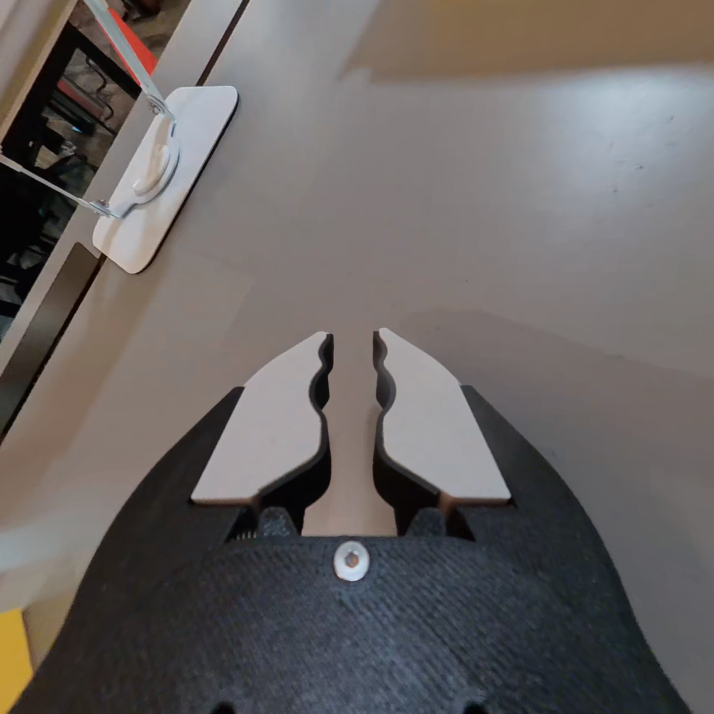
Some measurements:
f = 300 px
Operator: For this photo, is the spot at 268,467 or the spot at 213,125 closer to the camera?
(A) the spot at 213,125
(B) the spot at 268,467
Robot: B
Operator: what's the gap in depth from the spot at 626,211 to the spot at 77,263
(A) 38 cm
(B) 77 cm
(C) 54 cm
(D) 27 cm
Robot: D
Operator: Tell me how far it is between the spot at 249,230 and the spot at 213,125.
(A) 16 cm
(B) 3 cm
(C) 5 cm
(D) 9 cm
Robot: A
Operator: camera to the spot at 249,230 distance pls
(A) 44 cm
(B) 14 cm
(C) 25 cm
(D) 8 cm
Robot: C
